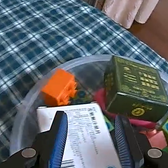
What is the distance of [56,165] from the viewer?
82 millimetres

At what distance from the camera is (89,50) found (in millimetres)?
276

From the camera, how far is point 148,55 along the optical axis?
0.977ft

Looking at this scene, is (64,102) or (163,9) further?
(163,9)

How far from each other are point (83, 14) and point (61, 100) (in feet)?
0.62

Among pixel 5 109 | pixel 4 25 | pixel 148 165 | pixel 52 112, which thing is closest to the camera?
pixel 148 165

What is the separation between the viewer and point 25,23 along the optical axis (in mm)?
280

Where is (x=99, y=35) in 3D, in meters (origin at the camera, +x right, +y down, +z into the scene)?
(0.025, -0.079, 0.299)

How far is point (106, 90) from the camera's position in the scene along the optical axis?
209 mm

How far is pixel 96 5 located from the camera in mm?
653

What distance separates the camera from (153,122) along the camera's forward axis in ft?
0.67

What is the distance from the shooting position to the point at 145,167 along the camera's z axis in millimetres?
76

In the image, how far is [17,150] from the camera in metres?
0.16

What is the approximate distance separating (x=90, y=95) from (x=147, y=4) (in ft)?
4.30

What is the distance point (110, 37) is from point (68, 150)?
20.2cm

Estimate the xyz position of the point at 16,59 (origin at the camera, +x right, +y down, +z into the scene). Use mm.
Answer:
(-90, -31, 241)

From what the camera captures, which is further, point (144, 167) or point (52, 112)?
point (52, 112)

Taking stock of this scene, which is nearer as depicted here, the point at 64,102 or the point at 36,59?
the point at 64,102

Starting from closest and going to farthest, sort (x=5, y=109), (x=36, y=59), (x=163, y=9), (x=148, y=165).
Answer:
(x=148, y=165)
(x=5, y=109)
(x=36, y=59)
(x=163, y=9)

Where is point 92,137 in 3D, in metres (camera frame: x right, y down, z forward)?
(0.008, 0.050, 0.172)

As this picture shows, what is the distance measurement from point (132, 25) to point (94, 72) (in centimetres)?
142.2

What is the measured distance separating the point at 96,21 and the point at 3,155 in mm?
252

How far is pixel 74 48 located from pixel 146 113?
13.9 centimetres
